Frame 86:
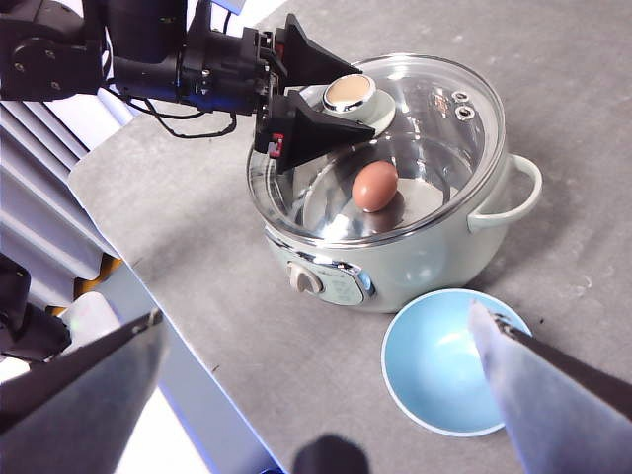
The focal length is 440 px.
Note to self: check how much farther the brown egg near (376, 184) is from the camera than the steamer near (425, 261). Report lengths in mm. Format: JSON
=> {"result_mm": 93}
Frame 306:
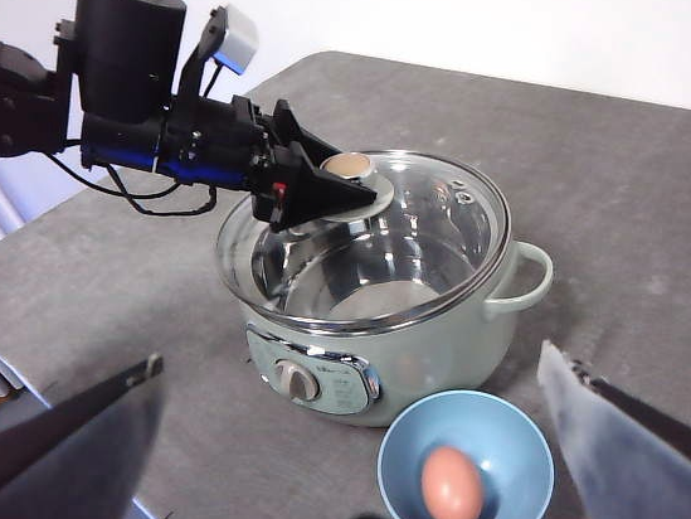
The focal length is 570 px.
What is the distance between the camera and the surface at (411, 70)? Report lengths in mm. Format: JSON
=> {"result_mm": 987}
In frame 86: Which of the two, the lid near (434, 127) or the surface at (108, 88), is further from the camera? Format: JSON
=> {"result": "lid near (434, 127)"}
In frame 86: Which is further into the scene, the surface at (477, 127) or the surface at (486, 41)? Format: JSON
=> {"result": "surface at (486, 41)"}
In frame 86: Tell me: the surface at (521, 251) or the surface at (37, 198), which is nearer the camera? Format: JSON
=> {"result": "surface at (521, 251)"}
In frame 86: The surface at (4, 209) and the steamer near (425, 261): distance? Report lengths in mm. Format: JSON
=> {"result_mm": 1394}
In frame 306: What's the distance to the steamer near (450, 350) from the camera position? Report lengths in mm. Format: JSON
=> {"result_mm": 419}
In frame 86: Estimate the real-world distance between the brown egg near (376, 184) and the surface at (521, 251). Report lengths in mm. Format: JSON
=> {"result_mm": 161}
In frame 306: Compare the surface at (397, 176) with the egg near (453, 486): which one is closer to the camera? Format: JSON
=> {"result": "egg near (453, 486)"}
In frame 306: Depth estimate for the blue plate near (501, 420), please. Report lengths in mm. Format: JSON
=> {"result_mm": 423}
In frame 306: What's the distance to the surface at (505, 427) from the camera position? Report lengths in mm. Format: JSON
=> {"result_mm": 422}
